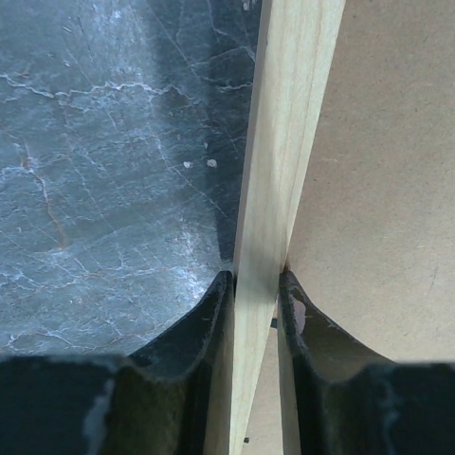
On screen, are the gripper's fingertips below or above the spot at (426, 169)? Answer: Below.
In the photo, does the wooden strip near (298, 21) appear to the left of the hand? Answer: No.
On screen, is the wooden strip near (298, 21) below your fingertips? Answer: No.
